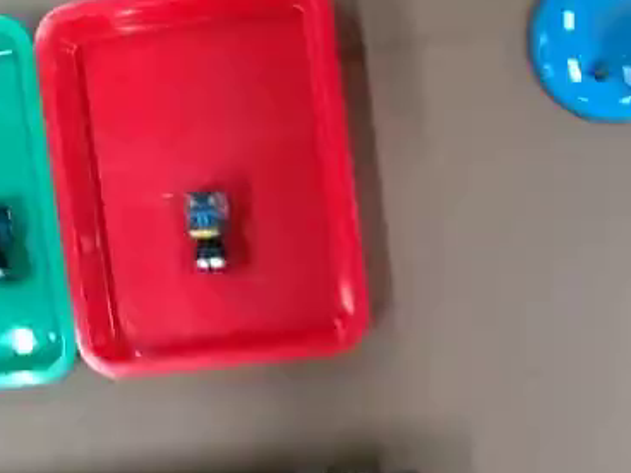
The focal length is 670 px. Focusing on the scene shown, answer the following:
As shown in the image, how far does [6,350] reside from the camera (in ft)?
2.049

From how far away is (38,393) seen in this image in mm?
624

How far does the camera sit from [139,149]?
1.999 ft

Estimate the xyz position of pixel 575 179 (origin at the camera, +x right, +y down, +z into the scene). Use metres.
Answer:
(0.223, -0.049, 0.575)

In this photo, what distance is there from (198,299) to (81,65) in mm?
238

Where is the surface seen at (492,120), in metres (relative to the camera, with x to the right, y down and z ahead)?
(0.153, -0.099, 0.581)

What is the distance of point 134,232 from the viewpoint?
0.611m

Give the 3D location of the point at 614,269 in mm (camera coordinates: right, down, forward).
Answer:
(258, 29, 572)

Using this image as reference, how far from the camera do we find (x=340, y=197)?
1.866 ft

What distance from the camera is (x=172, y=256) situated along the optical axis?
1.994 feet

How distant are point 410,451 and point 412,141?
277 mm

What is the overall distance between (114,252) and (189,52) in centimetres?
19.5

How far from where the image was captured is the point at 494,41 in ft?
1.904

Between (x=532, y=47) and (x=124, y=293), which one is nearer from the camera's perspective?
(x=532, y=47)

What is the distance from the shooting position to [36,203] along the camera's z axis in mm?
619

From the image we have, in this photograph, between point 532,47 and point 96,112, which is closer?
point 532,47

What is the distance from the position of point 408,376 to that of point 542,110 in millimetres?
258

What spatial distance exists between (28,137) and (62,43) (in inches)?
3.64

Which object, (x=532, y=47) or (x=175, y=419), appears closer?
(x=532, y=47)

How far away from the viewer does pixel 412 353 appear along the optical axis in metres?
0.589

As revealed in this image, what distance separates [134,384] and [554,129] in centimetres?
44.2
